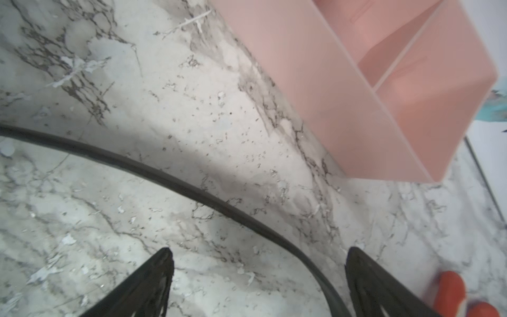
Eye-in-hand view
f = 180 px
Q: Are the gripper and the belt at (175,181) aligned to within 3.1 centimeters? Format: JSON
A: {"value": false}
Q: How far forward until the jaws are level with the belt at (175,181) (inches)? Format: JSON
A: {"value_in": 2}
